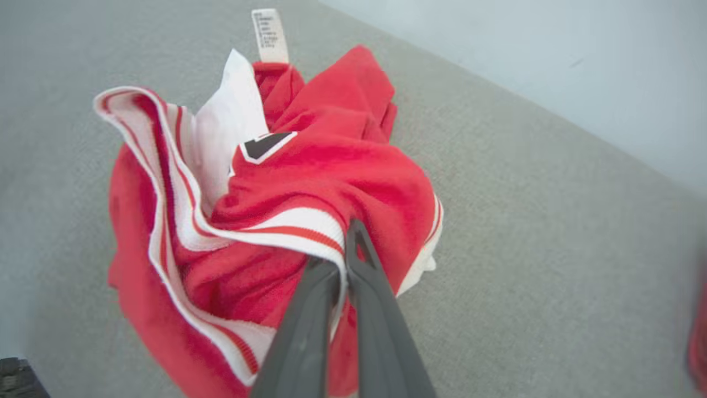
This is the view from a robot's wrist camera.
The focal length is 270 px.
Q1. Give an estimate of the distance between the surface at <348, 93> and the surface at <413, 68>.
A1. 14.4 centimeters

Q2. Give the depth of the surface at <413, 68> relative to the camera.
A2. 29.3 centimeters

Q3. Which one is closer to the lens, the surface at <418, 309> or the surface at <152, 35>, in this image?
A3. the surface at <418, 309>

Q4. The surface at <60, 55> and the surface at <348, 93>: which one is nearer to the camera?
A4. the surface at <348, 93>

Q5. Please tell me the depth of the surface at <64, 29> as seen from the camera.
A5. 30.4 centimeters

